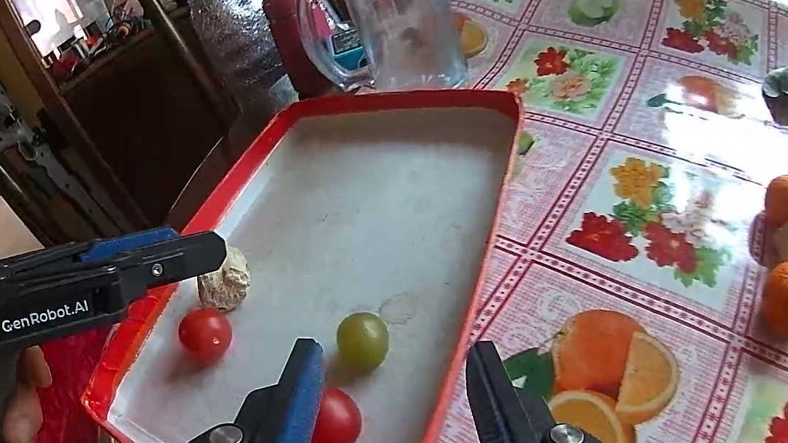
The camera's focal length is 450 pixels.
Query: Suppose I rotate this shot 90° clockwise to make it portrait. Will the chunk at 224,288 sit lower or higher in the frame than the small green round fruit at 361,338?
Result: higher
Query: If the chunk at 224,288 were pushed directly toward the centre of the photo, which way would it move in the image, right or left?
Result: right
